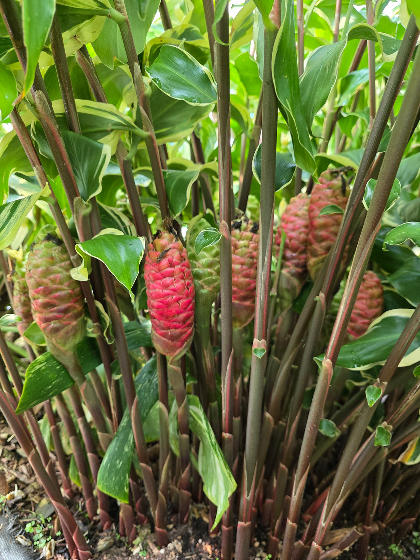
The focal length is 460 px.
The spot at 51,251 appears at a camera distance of 38 cm.
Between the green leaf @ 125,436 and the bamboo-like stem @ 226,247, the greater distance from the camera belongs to the green leaf.
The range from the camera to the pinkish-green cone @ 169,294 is 37 cm.
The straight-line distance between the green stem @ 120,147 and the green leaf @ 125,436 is 27 cm.
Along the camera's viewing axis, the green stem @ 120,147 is 41 cm out.
